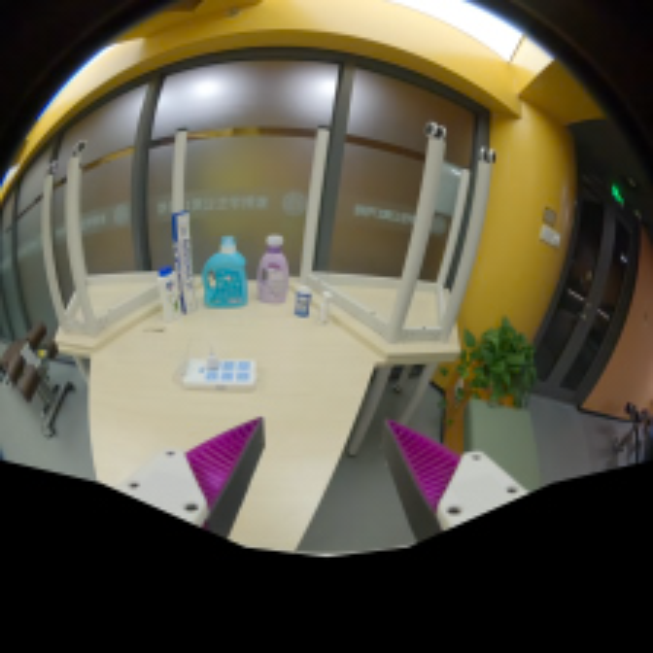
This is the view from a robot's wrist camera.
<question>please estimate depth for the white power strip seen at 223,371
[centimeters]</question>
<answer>63.6 cm</answer>
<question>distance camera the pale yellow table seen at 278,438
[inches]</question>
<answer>20.7 in</answer>
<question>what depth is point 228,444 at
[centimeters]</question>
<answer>11.6 cm</answer>
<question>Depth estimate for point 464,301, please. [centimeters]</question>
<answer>151.0 cm</answer>
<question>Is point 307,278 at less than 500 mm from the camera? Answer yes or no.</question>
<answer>No</answer>
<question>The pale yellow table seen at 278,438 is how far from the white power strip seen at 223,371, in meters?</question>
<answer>0.240 m</answer>
